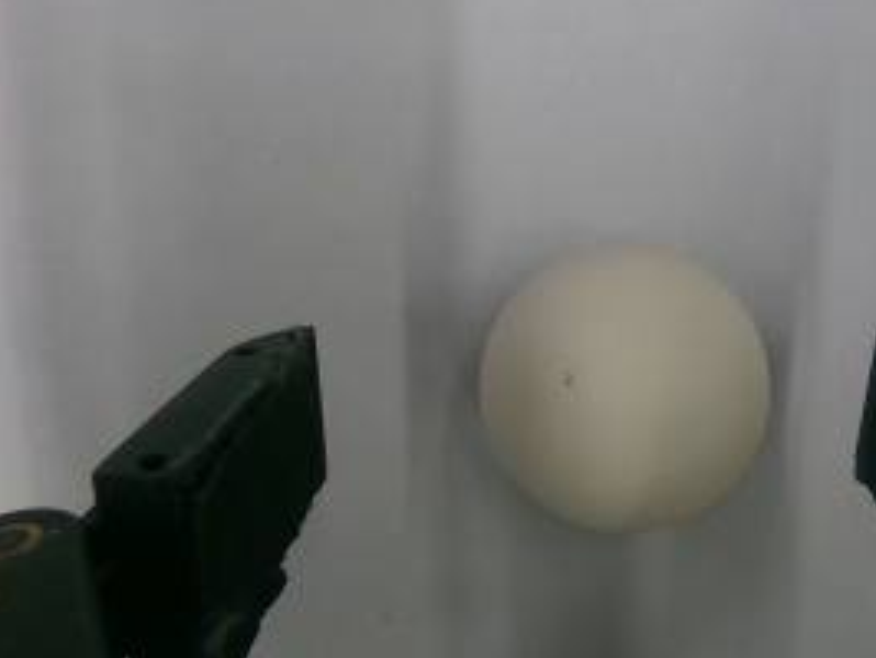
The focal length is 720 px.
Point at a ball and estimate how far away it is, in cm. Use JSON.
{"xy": [624, 386], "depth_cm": 8.5}
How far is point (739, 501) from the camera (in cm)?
12.9
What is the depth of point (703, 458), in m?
0.090
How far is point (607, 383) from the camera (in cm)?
8.5
